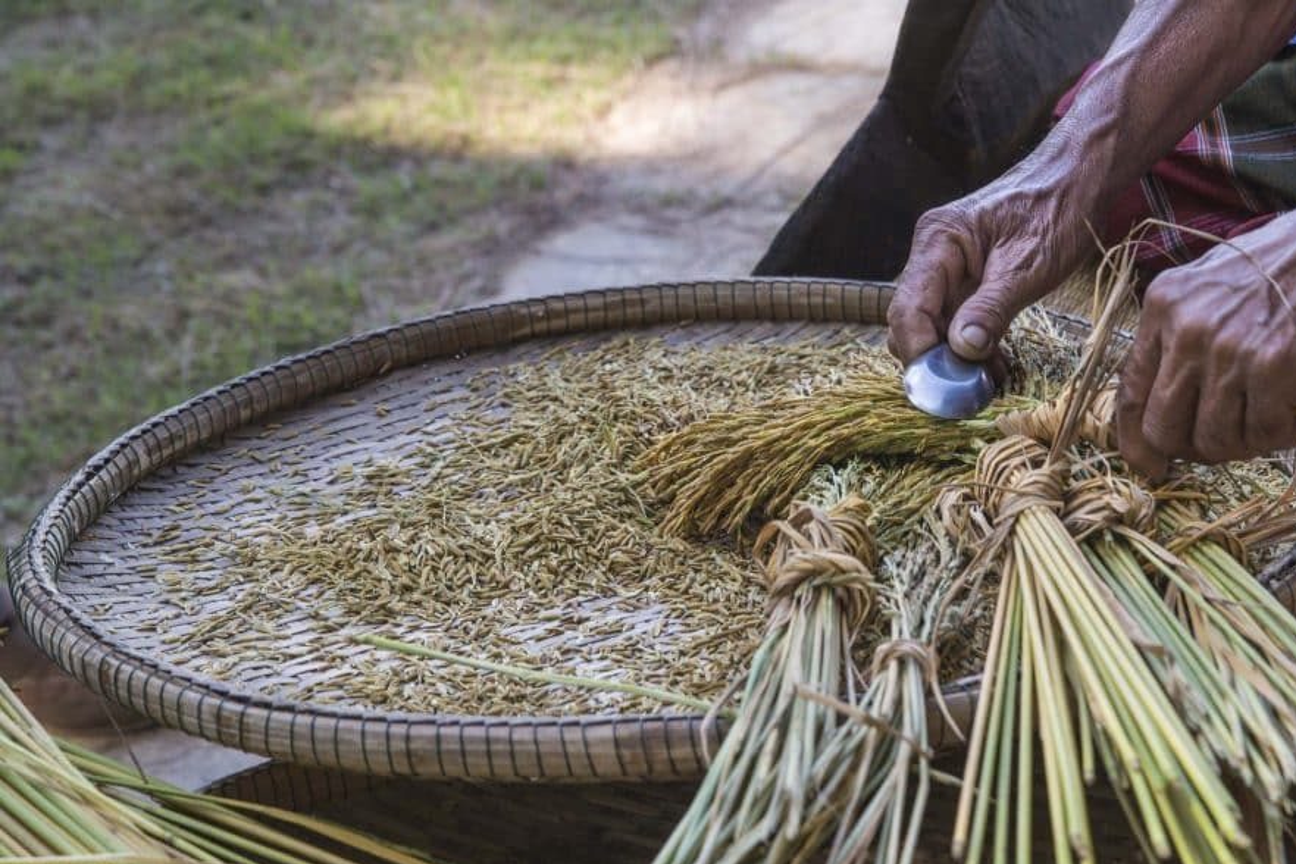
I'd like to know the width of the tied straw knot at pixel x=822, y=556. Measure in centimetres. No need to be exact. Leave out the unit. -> 6
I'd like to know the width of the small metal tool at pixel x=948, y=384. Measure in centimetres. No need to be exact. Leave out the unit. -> 5
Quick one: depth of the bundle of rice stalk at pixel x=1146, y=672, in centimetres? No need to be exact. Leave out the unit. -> 115
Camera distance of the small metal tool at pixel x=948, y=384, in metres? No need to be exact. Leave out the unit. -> 1.41
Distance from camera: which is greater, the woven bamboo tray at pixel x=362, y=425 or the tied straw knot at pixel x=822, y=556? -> woven bamboo tray
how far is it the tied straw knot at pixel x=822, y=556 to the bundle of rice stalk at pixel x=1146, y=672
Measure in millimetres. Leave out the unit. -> 188
